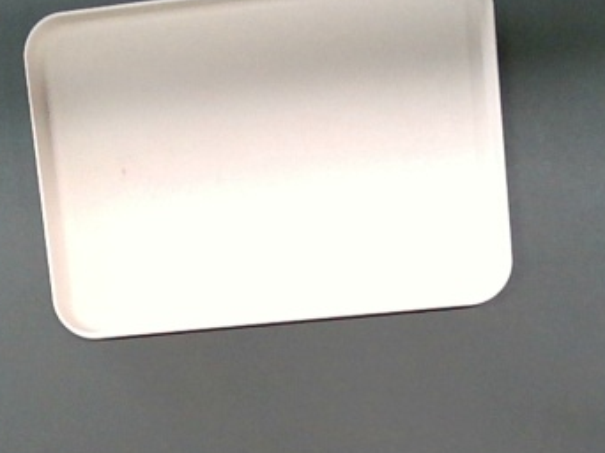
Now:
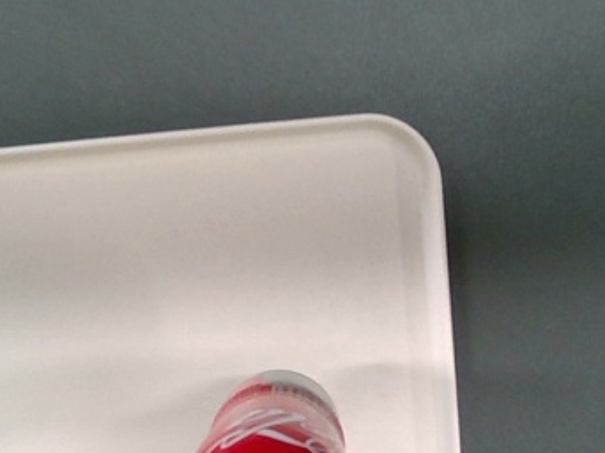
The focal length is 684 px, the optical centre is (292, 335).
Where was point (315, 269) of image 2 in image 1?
[414, 66]
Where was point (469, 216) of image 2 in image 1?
[511, 31]
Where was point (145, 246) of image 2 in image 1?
[309, 53]
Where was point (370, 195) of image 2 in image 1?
[448, 19]
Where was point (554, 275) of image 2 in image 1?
[565, 68]
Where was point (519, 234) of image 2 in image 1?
[542, 42]
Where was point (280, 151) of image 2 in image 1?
out of view
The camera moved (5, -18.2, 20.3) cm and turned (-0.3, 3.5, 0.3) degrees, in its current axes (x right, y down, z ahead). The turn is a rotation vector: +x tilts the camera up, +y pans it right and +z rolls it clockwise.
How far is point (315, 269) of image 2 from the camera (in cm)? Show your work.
Same point in image 1: (414, 66)
Lens distortion: small
With the camera's turn undone = (414, 66) rotated by (0.3, -3.5, -0.3) degrees = (370, 64)
Shift in y = 64 - 269 = -205 px
Pixels from centre = 64 - 335 = -271 px
Depth = (focal length × move down - pixels from centre × move ahead) / shift = (684 × (-18.2) - (-271) × 20.3) / (-205) = (-12448.8 - (-5501.3)) / (-205) = -6947.5 / (-205) = 33.9 cm
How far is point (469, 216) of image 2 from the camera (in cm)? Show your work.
Same point in image 1: (511, 31)
Lens distortion: small
With the camera's turn undone = (511, 31) rotated by (0.3, -3.5, -0.3) degrees = (465, 31)
Shift in y = 31 - 216 = -185 px
Pixels from centre = 31 - 335 = -304 px
Depth = (focal length × move down - pixels from centre × move ahead) / shift = (684 × (-18.2) - (-304) × 20.3) / (-185) = (-12448.8 - (-6171.2)) / (-185) = -6277.6 / (-185) = 33.9 cm
